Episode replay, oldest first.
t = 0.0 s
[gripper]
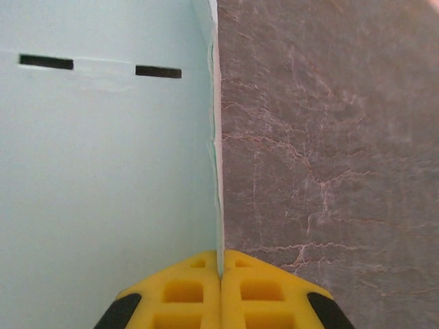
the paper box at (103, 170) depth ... 4.4 in
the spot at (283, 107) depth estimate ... 6.9 in
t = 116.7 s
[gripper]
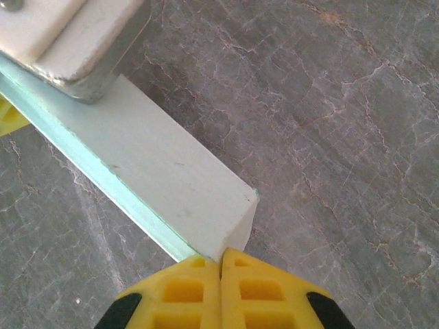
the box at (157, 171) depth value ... 3.8 in
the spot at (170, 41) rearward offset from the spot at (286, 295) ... 6.7 in
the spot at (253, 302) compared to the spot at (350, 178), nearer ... The spot at (253, 302)
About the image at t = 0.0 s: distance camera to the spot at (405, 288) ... 7.6 in
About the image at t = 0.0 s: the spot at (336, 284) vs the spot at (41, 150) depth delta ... 2.3 in
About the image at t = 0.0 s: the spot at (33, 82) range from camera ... 4.3 in
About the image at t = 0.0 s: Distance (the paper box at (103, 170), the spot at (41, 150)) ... 1.0 in
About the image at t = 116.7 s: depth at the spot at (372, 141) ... 8.4 in
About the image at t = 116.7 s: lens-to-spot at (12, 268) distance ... 8.2 in
